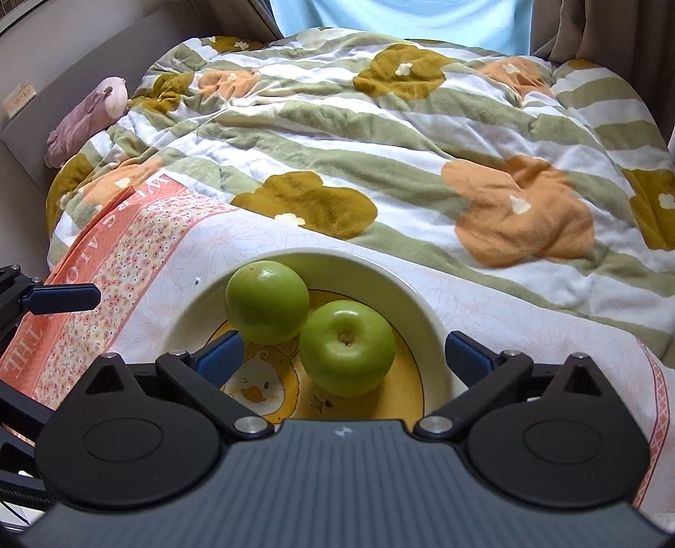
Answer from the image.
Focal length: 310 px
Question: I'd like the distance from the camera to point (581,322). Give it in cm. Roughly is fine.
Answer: 19 centimetres

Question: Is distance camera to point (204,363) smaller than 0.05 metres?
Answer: no

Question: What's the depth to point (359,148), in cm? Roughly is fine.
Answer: 59 centimetres

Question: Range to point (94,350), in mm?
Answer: 238 millimetres

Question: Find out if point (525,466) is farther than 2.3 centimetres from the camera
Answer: yes

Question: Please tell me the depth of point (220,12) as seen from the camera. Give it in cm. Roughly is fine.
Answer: 108 centimetres

